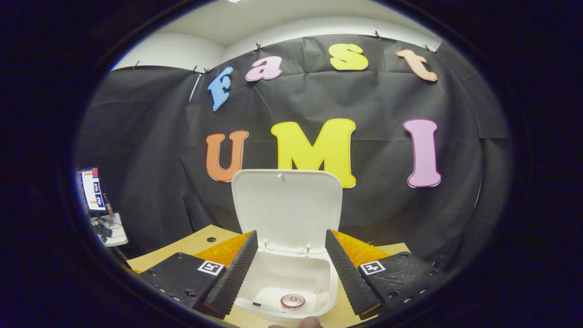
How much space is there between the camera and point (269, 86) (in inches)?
24.94

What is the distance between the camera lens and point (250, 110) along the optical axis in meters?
0.672

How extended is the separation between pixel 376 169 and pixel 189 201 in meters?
1.184

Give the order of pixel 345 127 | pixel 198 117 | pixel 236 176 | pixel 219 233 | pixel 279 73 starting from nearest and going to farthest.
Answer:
pixel 236 176 → pixel 345 127 → pixel 279 73 → pixel 219 233 → pixel 198 117

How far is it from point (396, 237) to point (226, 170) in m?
0.938

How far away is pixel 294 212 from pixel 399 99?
637 millimetres

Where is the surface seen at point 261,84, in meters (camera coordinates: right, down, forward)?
(-0.175, -0.519, 0.649)

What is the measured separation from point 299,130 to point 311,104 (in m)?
0.147

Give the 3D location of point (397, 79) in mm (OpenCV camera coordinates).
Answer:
(467, -458, 396)

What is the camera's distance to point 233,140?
70.5cm

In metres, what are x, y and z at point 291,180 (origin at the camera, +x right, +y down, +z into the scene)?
(-0.004, 0.020, 0.223)

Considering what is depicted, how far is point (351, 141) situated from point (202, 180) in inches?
34.25

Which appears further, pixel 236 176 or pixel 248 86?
pixel 248 86

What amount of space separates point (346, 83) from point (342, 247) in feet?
2.220

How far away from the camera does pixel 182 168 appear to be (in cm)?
84.5

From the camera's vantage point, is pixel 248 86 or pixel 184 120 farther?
pixel 184 120

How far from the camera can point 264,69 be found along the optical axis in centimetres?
63.6

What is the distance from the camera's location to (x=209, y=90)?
2.573 ft

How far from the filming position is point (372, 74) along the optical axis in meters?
0.450

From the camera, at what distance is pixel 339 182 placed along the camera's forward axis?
0.209 metres

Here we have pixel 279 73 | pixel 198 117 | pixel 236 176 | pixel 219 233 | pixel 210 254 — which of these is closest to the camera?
pixel 210 254

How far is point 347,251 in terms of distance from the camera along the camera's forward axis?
94mm
